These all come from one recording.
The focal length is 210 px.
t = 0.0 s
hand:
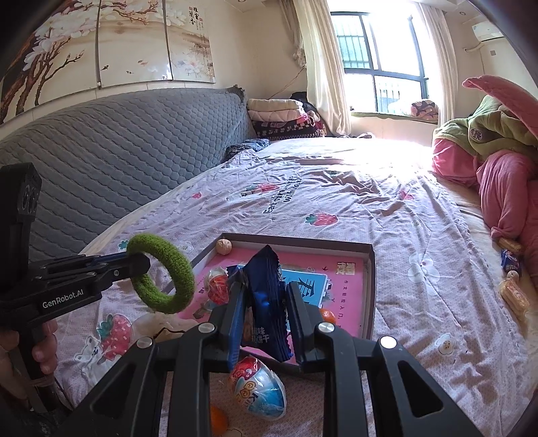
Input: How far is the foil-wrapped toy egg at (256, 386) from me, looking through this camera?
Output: 144 mm
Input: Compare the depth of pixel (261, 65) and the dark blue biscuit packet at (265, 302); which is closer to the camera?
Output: the dark blue biscuit packet at (265, 302)
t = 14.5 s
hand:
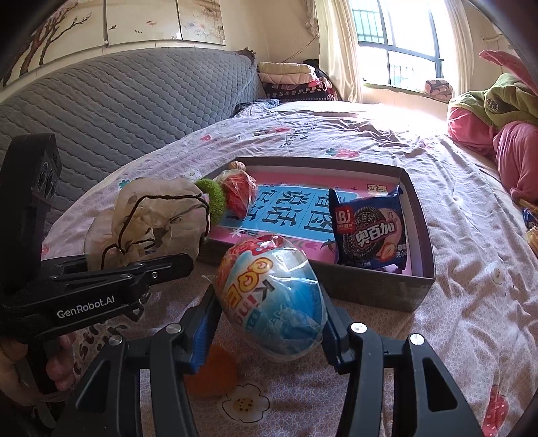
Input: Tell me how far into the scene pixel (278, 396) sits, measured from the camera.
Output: 102 mm
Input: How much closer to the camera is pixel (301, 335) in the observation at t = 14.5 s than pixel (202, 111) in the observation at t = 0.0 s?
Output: 1066 mm
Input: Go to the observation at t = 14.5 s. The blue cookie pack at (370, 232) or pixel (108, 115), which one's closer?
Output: the blue cookie pack at (370, 232)
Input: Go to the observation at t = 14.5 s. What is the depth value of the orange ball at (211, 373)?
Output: 103 mm
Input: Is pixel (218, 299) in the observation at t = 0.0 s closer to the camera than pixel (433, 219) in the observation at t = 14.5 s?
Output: no
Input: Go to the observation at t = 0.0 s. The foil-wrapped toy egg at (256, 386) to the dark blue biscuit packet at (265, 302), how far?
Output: 97 mm
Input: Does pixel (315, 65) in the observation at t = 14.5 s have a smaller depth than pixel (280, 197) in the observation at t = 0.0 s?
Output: no
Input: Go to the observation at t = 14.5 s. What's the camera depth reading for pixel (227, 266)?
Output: 97 mm
